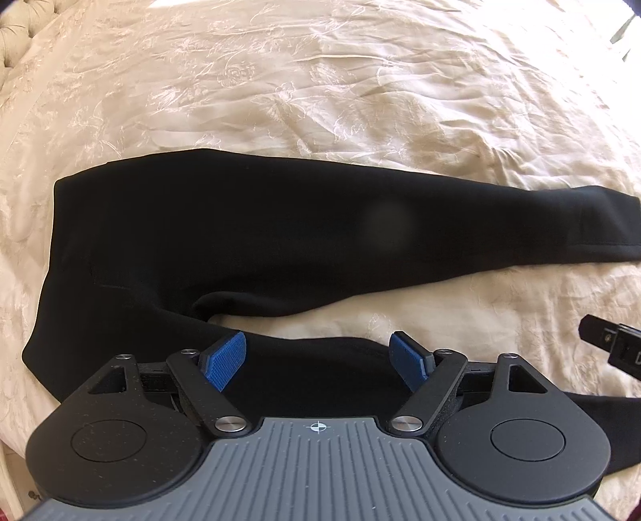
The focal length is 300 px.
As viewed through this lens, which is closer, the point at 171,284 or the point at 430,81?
the point at 171,284

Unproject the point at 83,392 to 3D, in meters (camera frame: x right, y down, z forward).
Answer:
(-0.069, 0.036, 0.062)

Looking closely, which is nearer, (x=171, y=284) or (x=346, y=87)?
(x=171, y=284)

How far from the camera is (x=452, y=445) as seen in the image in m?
0.05

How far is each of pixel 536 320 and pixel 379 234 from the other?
17.7cm

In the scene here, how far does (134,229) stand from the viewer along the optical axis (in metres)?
0.27

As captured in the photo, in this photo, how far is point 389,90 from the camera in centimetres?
29.2

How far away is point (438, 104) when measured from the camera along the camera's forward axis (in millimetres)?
290

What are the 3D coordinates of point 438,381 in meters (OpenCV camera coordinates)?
(0.036, 0.034, 0.079)

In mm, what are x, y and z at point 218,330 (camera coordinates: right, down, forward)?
(-81, 50, 228)

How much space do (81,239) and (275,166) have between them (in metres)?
0.25

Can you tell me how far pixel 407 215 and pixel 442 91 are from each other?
191 millimetres

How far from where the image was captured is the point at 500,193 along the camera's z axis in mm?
238

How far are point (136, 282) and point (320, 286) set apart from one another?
18.2 centimetres

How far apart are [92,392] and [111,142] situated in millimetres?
396

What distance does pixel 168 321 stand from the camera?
0.23 m

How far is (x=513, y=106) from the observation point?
0.930ft

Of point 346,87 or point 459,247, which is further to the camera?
point 346,87

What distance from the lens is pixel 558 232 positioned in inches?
9.16

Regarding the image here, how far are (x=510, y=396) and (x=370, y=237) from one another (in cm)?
19.6

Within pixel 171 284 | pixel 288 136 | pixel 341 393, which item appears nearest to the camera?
pixel 341 393

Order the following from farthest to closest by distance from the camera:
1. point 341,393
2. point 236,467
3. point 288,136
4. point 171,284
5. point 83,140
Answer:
point 83,140 > point 288,136 > point 171,284 > point 341,393 > point 236,467

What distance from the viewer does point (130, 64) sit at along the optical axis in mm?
365
